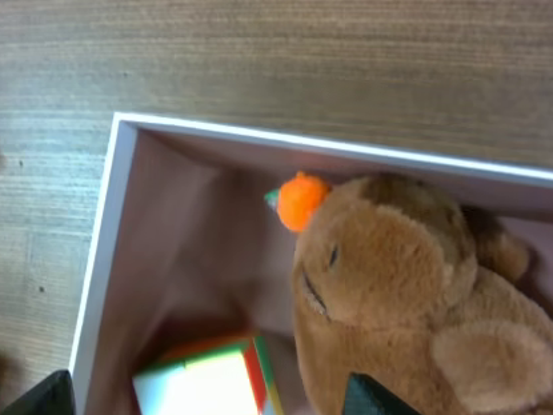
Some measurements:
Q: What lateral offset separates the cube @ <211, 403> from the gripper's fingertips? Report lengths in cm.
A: left 0.1
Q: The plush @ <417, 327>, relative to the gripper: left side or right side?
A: right
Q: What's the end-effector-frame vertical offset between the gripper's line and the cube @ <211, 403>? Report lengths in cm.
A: down 6.2
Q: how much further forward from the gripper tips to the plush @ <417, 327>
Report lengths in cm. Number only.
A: 3.9
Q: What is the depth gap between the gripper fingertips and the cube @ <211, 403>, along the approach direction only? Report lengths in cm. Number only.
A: 5.7
